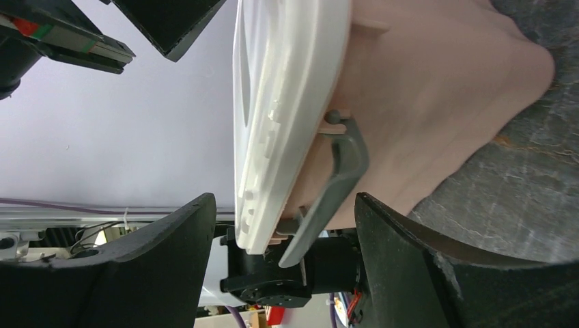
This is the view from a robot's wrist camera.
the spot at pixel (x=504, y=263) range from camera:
61 mm
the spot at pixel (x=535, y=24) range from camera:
169 mm
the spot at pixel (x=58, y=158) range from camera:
550 mm
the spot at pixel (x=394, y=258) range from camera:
94 mm
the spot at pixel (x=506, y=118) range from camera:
170 mm
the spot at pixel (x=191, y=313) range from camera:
111 mm
